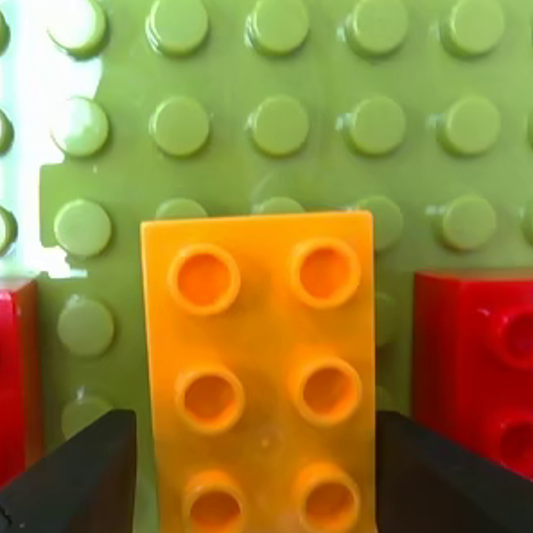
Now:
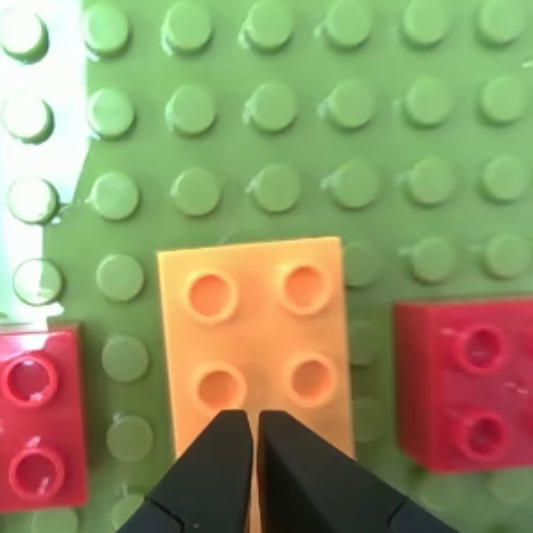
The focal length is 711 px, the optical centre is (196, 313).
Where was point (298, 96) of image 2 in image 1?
[313, 10]
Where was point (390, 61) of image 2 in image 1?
out of view
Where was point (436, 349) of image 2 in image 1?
[468, 334]
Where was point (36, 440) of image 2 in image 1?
out of view
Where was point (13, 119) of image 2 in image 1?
out of view
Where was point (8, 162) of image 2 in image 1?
out of view
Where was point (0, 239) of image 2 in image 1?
out of view
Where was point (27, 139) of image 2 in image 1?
out of view
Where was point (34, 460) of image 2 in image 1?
out of view
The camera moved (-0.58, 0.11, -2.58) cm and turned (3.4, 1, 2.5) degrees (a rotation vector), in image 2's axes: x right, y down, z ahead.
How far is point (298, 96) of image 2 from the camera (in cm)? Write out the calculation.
Match in image 1: (313, 10)
Lens distortion: small
With the camera's turn undone = (313, 10) rotated by (-3.4, -1, -2.5) degrees = (286, 55)
Parallax in y = 55 - 96 = -41 px
Pixels from centre = 55 - 313 = -258 px
Depth = (focal length * move down - pixels from centre * move ahead) / parallax = (711 * 0.11 - (-258) * (-2.58)) / (-41) = (78.21 - 665.64) / (-41) = -587.43 / (-41) = 14.3 cm
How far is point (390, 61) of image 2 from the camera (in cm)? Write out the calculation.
Match in image 1: out of view, so can't triangulate
Depth ~ 14.5 cm
